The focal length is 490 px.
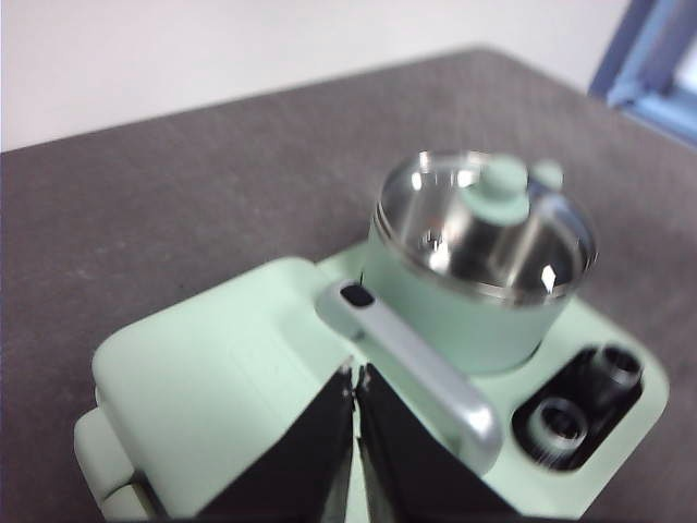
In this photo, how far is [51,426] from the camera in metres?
0.350

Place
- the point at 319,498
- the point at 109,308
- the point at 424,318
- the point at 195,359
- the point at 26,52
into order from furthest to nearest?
the point at 26,52 > the point at 109,308 > the point at 424,318 > the point at 195,359 > the point at 319,498

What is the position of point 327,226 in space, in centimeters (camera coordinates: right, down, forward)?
(-3.2, -4.0, 54.1)

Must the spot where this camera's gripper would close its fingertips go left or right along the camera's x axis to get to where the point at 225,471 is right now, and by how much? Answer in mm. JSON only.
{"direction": "left", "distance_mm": 69}

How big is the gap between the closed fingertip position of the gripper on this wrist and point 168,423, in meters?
0.188

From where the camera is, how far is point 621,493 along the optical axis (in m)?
0.369

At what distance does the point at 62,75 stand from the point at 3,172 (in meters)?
0.124

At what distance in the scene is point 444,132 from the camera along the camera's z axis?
28.56 inches

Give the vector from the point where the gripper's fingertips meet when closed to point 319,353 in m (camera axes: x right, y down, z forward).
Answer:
(-0.024, 0.033, 0.188)

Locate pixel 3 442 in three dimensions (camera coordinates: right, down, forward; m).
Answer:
(-0.241, 0.124, 0.337)

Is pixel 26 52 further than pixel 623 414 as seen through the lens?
Yes

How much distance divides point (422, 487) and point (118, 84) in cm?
65.1

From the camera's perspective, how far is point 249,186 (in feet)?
1.875

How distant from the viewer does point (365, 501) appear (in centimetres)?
25.9

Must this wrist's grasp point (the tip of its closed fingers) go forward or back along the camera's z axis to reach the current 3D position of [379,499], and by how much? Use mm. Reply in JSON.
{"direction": "back", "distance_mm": 43}

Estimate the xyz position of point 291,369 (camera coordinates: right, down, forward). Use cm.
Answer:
(-4.1, 6.7, 30.9)

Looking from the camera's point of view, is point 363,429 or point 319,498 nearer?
point 319,498

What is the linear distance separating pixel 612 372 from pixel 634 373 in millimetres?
15

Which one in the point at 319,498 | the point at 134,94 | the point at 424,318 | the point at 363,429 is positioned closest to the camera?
the point at 319,498

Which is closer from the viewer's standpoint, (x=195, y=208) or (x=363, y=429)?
(x=363, y=429)

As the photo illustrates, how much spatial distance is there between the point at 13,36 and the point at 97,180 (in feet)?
0.520

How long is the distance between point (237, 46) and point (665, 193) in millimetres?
618

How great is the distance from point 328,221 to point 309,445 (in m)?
0.469

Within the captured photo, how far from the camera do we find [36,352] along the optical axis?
388 mm

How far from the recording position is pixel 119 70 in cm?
58.7

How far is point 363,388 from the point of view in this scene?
10.4cm

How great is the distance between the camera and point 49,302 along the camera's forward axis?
42.3 centimetres
